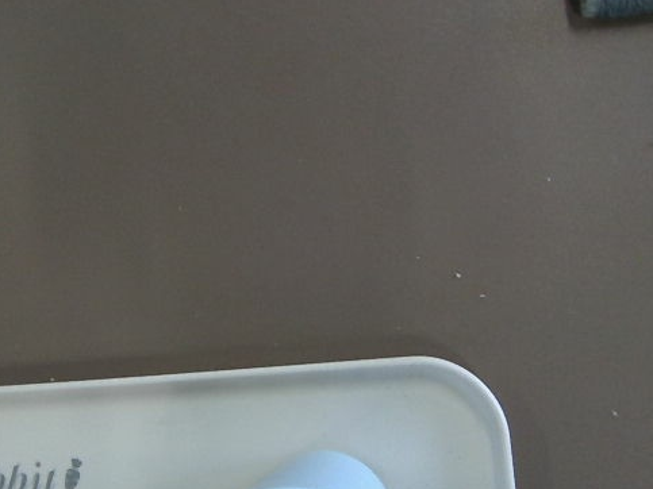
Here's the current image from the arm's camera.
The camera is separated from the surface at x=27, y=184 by 296 mm.
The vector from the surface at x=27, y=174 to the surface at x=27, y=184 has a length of 5 mm.
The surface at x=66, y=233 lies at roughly 293 mm from the camera.
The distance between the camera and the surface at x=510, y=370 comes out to 265 mm.
